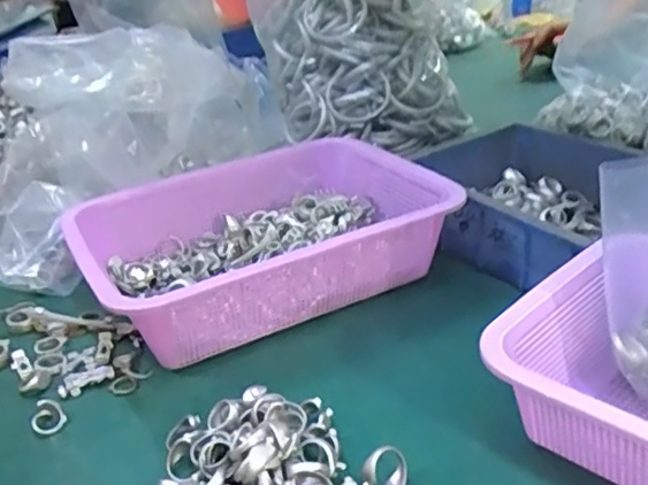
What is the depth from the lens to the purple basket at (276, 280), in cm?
59.8
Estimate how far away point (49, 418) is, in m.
0.468
